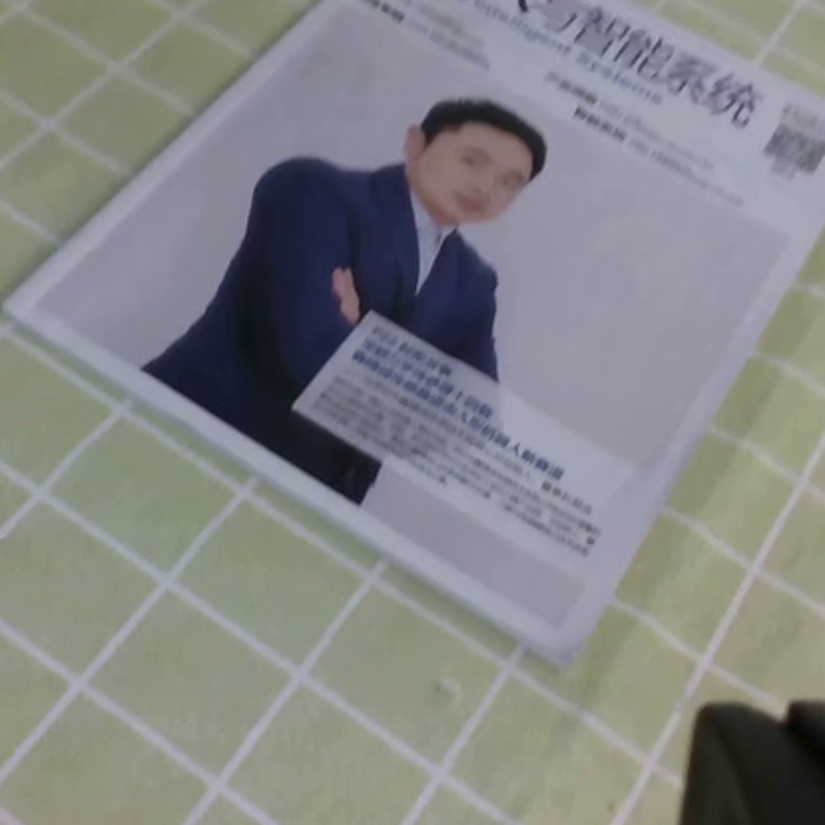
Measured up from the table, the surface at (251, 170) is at 0.0 centimetres.
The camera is 32.7 centimetres above the table.
